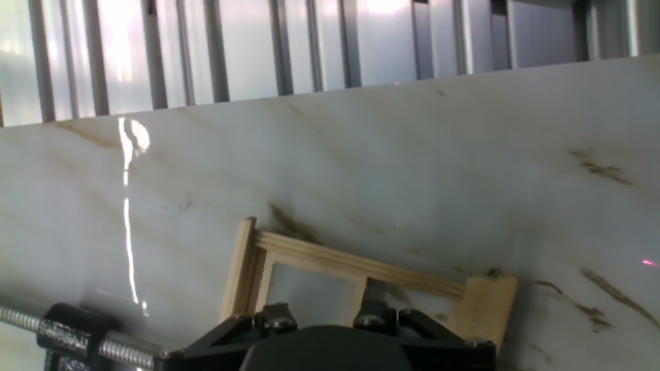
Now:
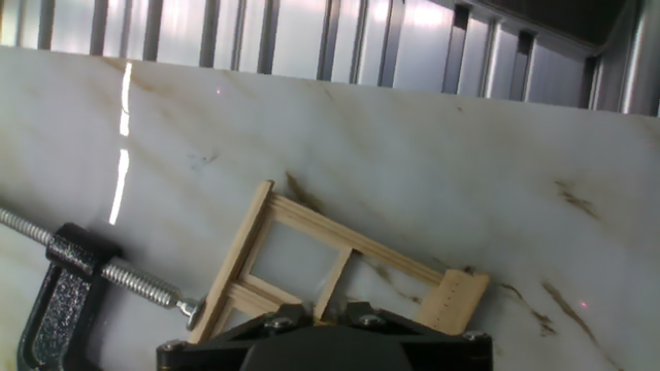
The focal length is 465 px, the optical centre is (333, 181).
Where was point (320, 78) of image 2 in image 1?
[282, 94]
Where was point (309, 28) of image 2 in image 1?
[259, 42]
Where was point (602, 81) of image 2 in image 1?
[599, 25]
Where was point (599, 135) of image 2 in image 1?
[611, 87]
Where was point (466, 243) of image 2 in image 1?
[483, 242]
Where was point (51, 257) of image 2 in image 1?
[42, 344]
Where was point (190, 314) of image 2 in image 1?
out of view
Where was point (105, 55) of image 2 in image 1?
[58, 119]
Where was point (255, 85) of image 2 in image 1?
[214, 116]
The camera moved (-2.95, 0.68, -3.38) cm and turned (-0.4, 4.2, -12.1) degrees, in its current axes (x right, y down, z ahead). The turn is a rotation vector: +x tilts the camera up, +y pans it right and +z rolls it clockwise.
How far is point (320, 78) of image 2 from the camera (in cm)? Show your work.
In image 1: (282, 94)
Lens distortion: small
Without the rotation = (282, 94) rotated by (0.4, -4.2, 12.1) degrees = (267, 77)
Shift in x = 267 - 320 = -53 px
Pixels from centre = 267 - 333 = -66 px
Depth = (focal length · move right - pixels from centre · move ahead) / shift = (465 · (-2.95) - (-66) · (-3.38)) / (-53) = (-1371.75 - 223.08) / (-53) = -1594.83 / (-53) = 30.1 cm
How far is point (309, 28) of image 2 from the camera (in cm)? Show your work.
In image 1: (259, 42)
Lens distortion: small
Without the rotation = (259, 42) rotated by (0.4, -4.2, 12.1) degrees = (255, 21)
Shift in x = 255 - 309 = -54 px
Pixels from centre = 255 - 333 = -78 px
Depth = (focal length · move right - pixels from centre · move ahead) / shift = (465 · (-2.95) - (-78) · (-3.38)) / (-54) = (-1371.75 - 263.64) / (-54) = -1635.39 / (-54) = 30.3 cm
